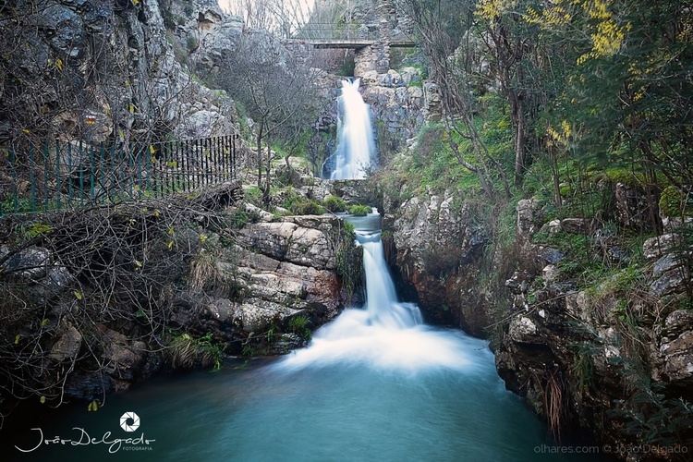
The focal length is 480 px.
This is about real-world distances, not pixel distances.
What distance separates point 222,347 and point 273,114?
9.66 metres

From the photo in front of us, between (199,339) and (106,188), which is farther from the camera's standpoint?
(199,339)

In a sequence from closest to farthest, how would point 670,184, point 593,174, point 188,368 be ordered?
point 670,184 < point 593,174 < point 188,368

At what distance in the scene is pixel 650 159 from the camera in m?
4.54

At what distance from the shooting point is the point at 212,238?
9406mm

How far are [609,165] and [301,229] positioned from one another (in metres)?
6.12

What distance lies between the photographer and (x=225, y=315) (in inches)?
340

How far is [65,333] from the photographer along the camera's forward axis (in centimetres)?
658

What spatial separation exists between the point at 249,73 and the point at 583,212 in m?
11.0

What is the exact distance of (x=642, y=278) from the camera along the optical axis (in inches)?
194

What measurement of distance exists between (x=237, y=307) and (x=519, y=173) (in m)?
5.77

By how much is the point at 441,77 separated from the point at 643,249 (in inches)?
222

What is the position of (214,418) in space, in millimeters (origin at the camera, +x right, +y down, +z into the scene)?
(-1912, 2717, 6926)

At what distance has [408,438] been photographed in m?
6.44

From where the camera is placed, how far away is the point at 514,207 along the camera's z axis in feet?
27.4

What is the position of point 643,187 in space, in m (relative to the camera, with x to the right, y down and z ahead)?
(3.55, -0.52, 5.70)

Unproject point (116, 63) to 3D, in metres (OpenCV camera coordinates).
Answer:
(-4.07, -2.97, 8.45)

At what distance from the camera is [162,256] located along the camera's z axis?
8.35m

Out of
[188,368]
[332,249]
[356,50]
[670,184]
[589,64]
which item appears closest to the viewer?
[589,64]

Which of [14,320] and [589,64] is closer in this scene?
[589,64]

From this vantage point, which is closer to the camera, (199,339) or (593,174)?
(593,174)

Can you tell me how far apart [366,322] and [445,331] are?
1.66 m

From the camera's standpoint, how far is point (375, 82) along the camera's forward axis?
2266 cm
